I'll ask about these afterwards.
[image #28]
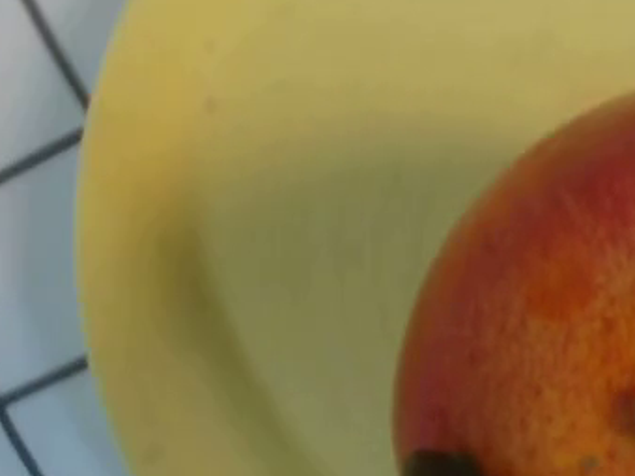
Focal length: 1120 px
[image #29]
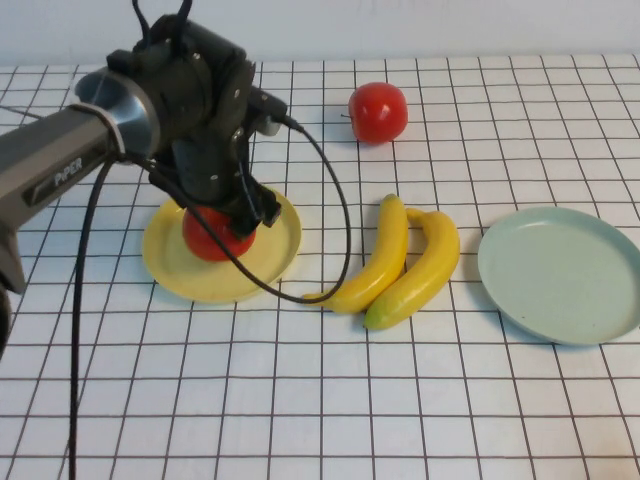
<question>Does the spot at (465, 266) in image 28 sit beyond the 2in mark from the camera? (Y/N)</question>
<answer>Y</answer>
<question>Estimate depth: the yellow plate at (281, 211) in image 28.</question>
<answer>8.0in</answer>
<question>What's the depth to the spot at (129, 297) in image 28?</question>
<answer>7.9in</answer>
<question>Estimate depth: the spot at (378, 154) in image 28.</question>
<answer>7.8in</answer>
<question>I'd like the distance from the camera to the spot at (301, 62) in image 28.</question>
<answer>7.8in</answer>
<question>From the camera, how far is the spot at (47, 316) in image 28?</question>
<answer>8.8in</answer>
